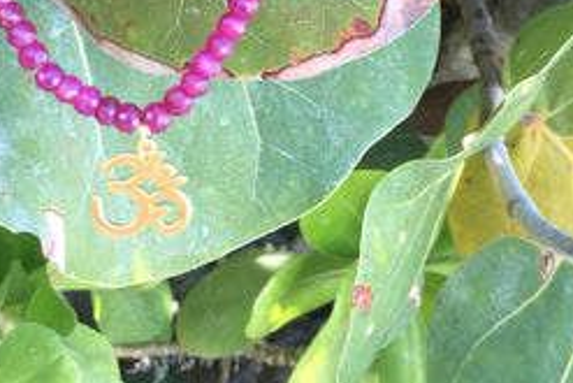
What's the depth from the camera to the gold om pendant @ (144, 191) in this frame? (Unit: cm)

around 30.0 cm

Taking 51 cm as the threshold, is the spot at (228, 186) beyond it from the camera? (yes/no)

no

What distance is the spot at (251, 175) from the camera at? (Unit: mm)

around 303 mm

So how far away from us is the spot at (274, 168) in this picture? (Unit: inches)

around 11.9 in

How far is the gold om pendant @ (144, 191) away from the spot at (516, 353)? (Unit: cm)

around 8.2 cm

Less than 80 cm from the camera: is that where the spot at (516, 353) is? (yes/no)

yes

